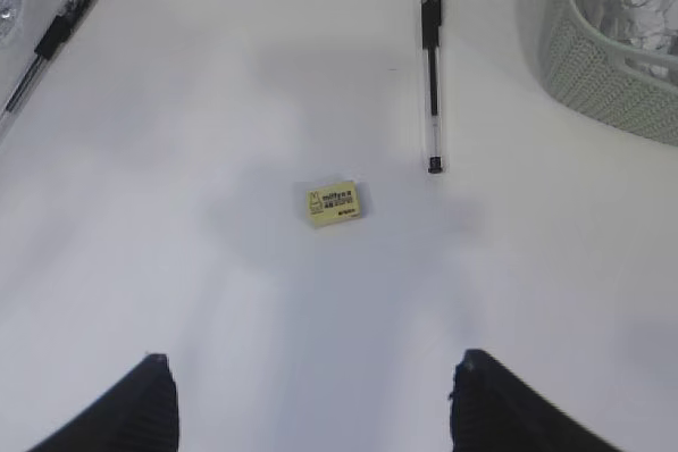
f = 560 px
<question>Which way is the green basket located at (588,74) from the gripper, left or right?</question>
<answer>right</answer>
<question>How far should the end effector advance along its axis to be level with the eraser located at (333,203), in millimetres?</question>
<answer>roughly 220 millimetres</answer>
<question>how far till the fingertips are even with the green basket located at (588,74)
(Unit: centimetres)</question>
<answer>roughly 19.8 centimetres</answer>
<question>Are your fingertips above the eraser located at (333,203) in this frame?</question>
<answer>no</answer>
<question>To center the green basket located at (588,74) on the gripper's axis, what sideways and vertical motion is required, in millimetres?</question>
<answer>147 millimetres to the right, 37 millimetres up</answer>
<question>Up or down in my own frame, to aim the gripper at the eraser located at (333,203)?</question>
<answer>down</answer>
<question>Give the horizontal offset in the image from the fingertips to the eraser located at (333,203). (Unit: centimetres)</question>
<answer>1.7 centimetres to the right</answer>
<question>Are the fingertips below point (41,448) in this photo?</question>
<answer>no</answer>
